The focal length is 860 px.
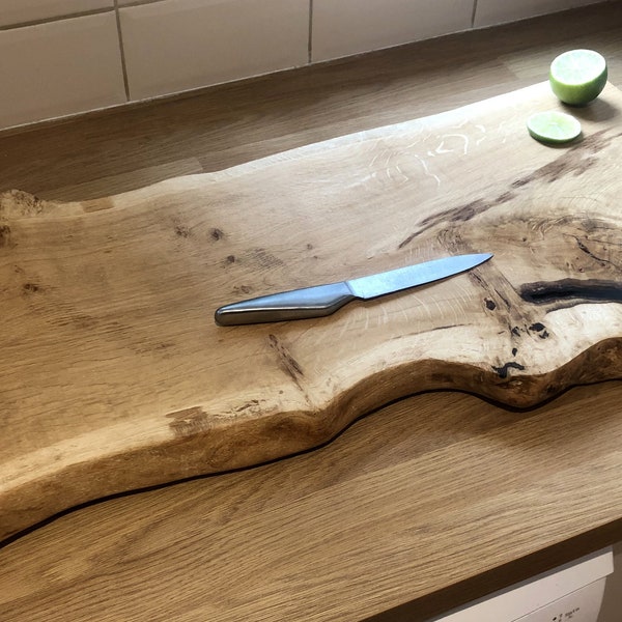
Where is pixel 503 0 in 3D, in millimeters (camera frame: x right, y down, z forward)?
(281, -453, 1255)

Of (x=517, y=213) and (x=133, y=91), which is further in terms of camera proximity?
(x=133, y=91)

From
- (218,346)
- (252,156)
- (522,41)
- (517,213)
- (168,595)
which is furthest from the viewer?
(522,41)

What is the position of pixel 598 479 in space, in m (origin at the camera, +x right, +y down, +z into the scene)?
(0.23, 0.14, 0.69)

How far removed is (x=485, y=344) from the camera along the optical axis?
2.43 ft

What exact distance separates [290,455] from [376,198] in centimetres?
30

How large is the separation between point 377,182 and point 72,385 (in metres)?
0.39

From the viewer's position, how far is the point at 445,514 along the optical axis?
0.67 metres

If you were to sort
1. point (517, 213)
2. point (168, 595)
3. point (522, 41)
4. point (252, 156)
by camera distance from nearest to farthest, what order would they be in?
point (168, 595)
point (517, 213)
point (252, 156)
point (522, 41)

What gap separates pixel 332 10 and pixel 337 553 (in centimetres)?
77

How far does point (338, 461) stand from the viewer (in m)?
0.71

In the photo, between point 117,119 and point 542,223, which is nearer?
point 542,223

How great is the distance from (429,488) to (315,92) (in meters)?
0.63

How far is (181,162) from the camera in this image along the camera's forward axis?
3.35 ft

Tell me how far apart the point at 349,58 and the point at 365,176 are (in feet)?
1.19

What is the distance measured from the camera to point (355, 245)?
0.83m

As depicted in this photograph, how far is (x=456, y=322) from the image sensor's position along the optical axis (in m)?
0.76

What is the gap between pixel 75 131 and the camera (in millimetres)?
1063

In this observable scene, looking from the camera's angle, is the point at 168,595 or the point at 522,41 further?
the point at 522,41

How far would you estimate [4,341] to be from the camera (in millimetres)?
728

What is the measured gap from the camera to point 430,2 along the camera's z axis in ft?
3.94

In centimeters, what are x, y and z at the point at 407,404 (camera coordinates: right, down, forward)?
(8, 8, 75)

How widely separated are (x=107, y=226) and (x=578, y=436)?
475mm
